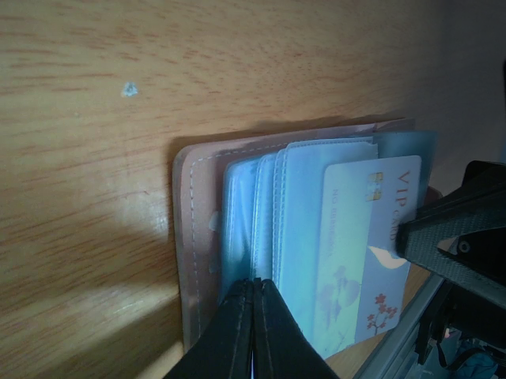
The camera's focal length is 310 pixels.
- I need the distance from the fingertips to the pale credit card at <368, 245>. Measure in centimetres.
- 6 cm in a straight line.
